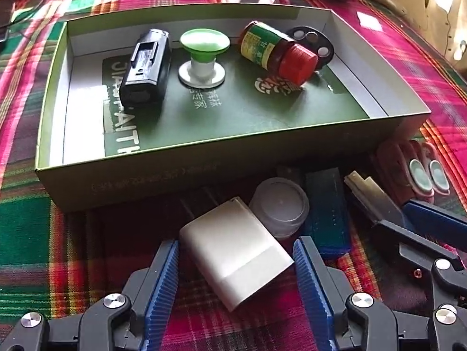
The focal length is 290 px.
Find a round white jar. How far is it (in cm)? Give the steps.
Pixel: (280, 206)
Opposite edges: (262, 182), (300, 227)
Size in pixels = sqrt((300 - 262)^2 + (227 - 182)^2) = 59 px
Real size ≈ 2.8 cm
Depth = focal length * real size / size in pixels = 290 * 2.8 / 59 = 13.8 cm
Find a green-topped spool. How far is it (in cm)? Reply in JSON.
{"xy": [202, 60], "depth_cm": 18.5}
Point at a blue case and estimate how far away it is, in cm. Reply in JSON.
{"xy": [325, 209], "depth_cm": 14.1}
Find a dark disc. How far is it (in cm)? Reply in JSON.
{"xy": [311, 41], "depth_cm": 21.9}
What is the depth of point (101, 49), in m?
0.206
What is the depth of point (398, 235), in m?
0.128
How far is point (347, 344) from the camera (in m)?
0.064
